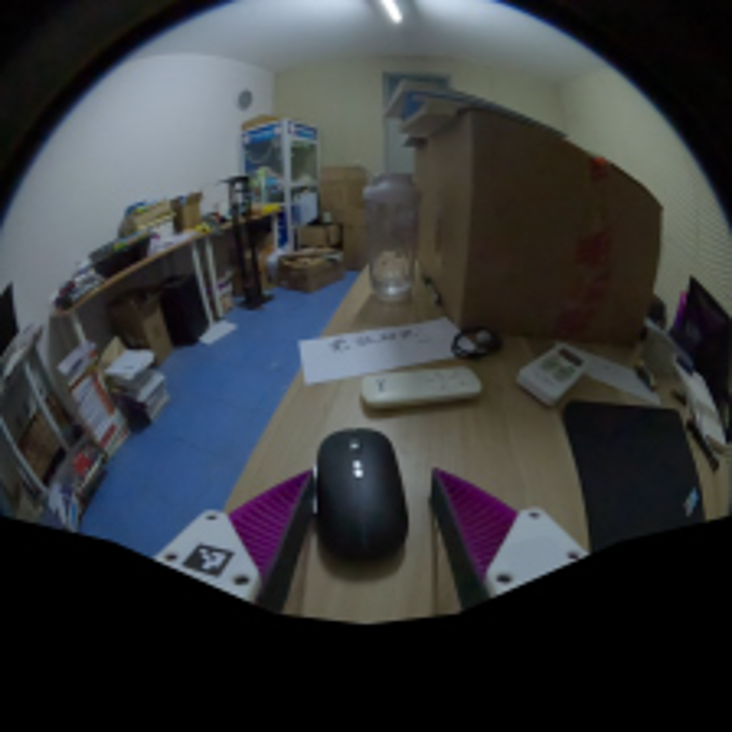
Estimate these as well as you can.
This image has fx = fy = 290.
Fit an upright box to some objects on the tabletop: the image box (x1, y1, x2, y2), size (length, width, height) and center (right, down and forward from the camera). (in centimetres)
1. black computer mouse: [317, 428, 408, 559], [8.0, 5.3, 4.1], [-0.3, 8.4, 16.8] cm

